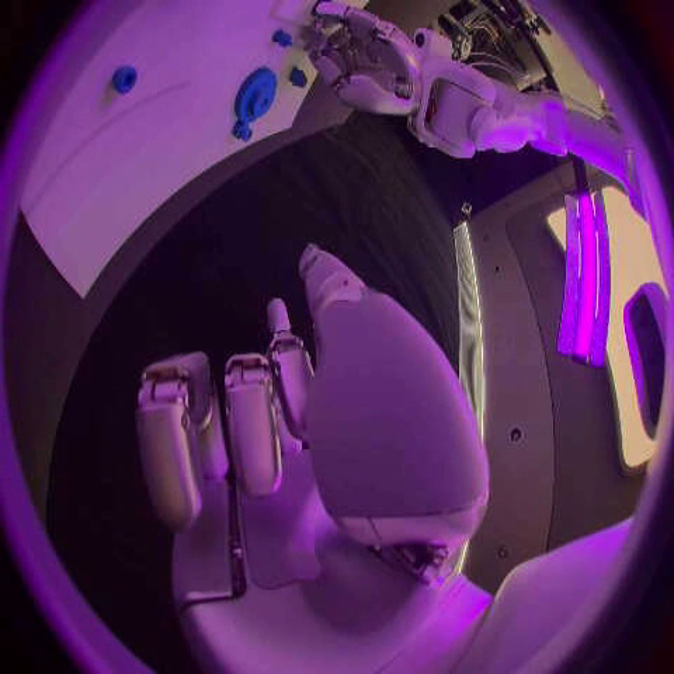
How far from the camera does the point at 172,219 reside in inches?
7.19

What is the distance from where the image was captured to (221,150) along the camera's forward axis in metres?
0.173
